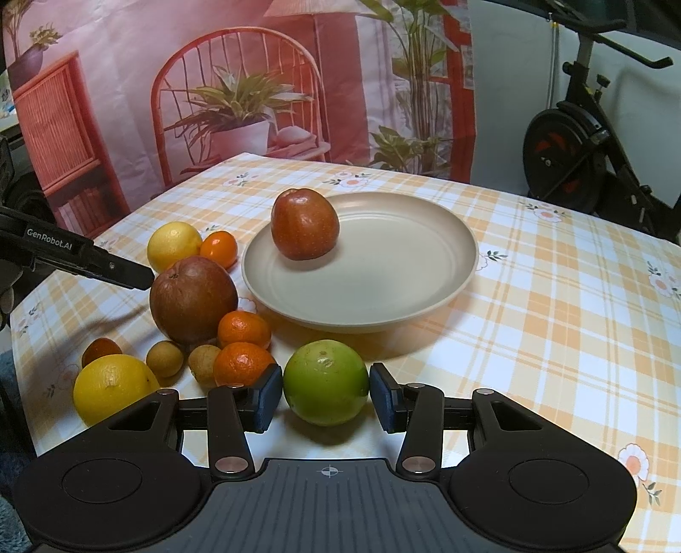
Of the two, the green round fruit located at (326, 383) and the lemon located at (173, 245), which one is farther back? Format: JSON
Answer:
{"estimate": "lemon"}
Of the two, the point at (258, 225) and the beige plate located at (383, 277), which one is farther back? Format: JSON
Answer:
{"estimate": "point at (258, 225)"}
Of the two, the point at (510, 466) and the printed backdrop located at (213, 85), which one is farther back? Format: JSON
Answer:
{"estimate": "printed backdrop located at (213, 85)"}
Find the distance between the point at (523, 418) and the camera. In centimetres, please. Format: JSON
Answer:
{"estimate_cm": 6.9}
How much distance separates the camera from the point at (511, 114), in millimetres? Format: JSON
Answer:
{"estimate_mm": 1087}
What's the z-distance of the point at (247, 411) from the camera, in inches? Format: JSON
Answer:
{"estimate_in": 3.7}
